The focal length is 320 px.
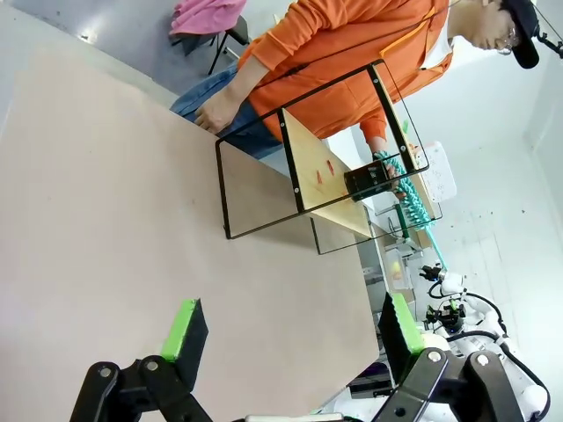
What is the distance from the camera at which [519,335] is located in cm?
247.8

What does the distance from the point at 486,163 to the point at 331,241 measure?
3.06 meters

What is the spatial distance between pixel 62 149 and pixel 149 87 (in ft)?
5.13

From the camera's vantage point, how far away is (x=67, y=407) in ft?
0.72

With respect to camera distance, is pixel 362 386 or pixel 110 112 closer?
pixel 110 112

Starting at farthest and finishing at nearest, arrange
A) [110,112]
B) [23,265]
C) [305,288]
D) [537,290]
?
1. [537,290]
2. [305,288]
3. [110,112]
4. [23,265]

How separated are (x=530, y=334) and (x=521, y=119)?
2.25 m

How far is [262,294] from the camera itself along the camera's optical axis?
0.59m

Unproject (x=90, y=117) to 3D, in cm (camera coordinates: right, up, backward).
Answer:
(-27.2, 15.1, -36.1)

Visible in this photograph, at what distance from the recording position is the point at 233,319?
49.8 centimetres

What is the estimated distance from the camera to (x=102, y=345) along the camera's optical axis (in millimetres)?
288

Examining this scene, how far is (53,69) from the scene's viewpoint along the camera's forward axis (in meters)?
0.31

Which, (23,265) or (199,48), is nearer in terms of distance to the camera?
(23,265)

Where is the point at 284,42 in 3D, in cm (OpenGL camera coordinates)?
(-0.7, 38.6, -58.8)

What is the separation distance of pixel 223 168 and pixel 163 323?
351mm

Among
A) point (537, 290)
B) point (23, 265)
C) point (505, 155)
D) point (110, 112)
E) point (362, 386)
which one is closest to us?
point (23, 265)

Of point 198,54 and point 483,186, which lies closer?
point 198,54

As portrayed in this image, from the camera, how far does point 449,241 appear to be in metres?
3.12

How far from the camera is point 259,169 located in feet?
2.50

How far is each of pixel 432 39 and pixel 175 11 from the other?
2061mm

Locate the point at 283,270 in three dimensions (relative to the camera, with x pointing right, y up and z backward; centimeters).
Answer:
(-0.9, -9.6, -69.9)

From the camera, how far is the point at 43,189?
11.00 inches

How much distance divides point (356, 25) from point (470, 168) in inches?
126.82
